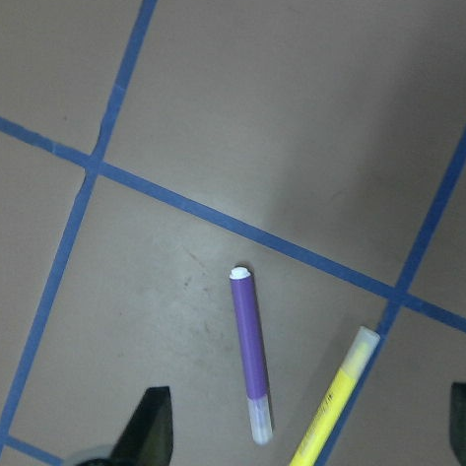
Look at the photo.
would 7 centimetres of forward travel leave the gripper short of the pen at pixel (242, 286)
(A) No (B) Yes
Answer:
B
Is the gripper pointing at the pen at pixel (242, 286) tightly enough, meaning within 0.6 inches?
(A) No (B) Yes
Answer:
A
